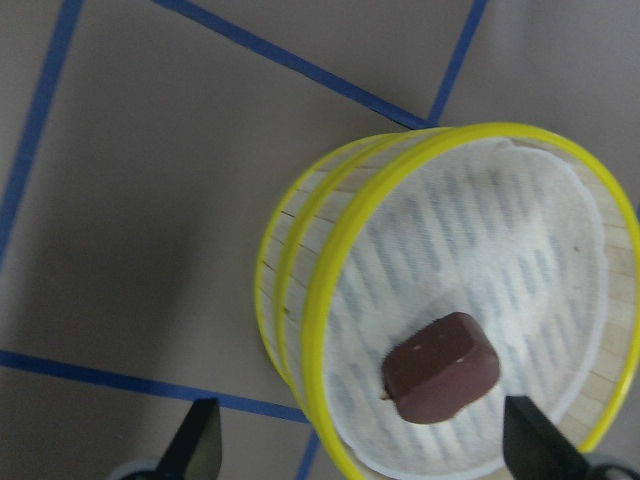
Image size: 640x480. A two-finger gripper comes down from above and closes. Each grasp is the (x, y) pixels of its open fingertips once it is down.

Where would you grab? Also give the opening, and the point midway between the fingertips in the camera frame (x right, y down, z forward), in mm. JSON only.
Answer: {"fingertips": [[380, 416], [482, 311]], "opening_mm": 86, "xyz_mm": [63, 73, 270]}

